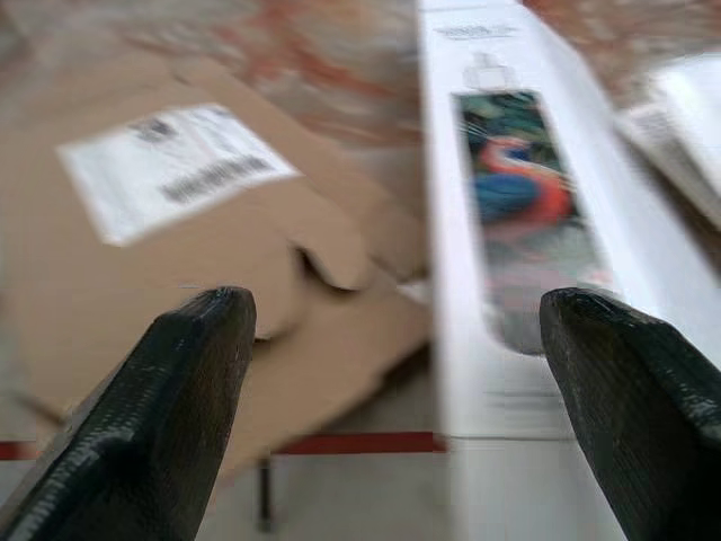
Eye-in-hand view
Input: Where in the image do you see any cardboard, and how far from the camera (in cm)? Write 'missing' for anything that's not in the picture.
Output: (170, 259), 18.2 cm
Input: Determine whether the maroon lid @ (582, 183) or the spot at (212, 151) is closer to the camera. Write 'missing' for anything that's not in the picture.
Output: missing
